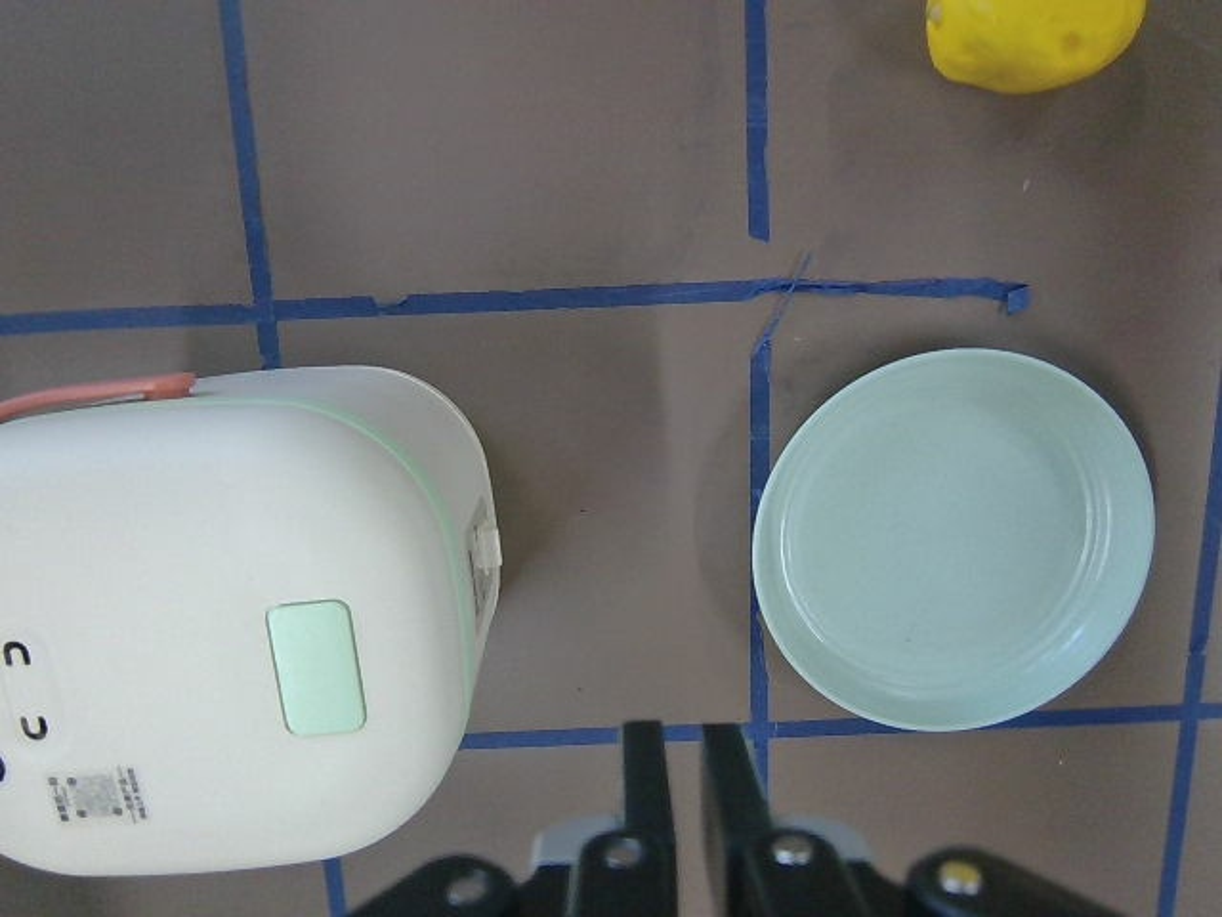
open gripper how much for the button near (312, 631), in inches? Leave out the unit.
1.0
